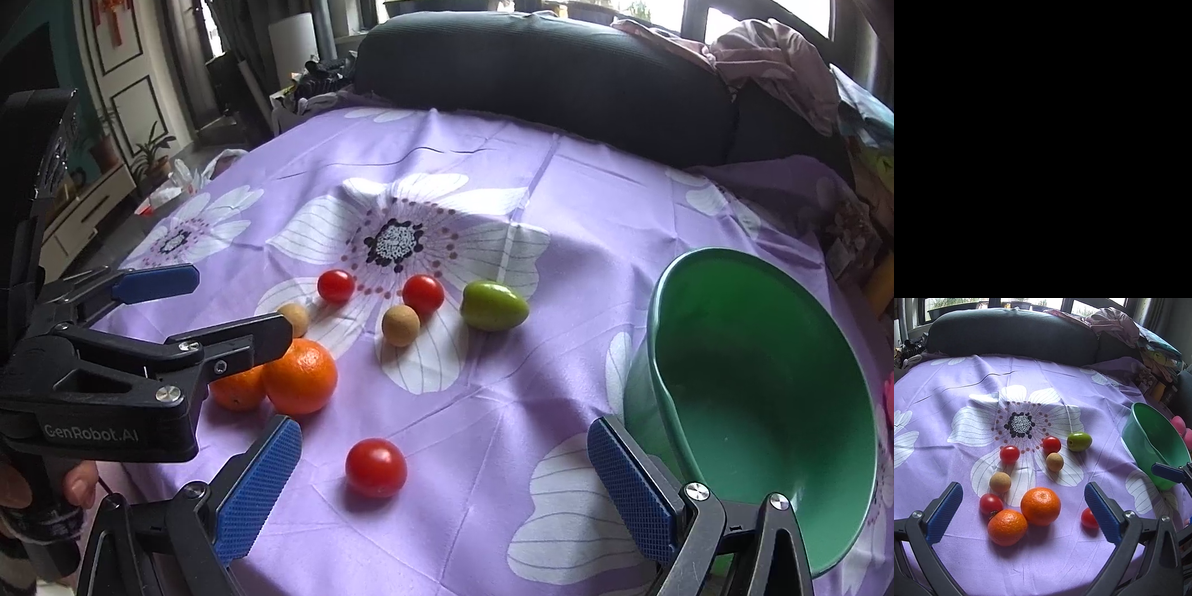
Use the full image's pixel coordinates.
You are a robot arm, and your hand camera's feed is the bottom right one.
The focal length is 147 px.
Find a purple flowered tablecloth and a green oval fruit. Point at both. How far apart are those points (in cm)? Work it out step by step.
Purple flowered tablecloth: pixel (953, 386), depth: about 30.2 cm
Green oval fruit: pixel (1079, 441), depth: about 22.0 cm
Difference in the image plane: about 28.9 cm
Depth difference = 30.2 - 22.0 = 8.2 cm
Straight-line distance = sqrt(difference in the image plane^2 + depth difference^2) = sqrt(28.9^2 + 8.2^2) = 30.0 cm
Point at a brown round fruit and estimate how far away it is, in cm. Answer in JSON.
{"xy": [1000, 482], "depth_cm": 16.8}
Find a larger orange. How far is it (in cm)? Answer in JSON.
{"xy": [1040, 505], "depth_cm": 13.7}
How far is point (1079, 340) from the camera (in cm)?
47.1
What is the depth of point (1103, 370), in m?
0.52
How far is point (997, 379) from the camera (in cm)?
31.3
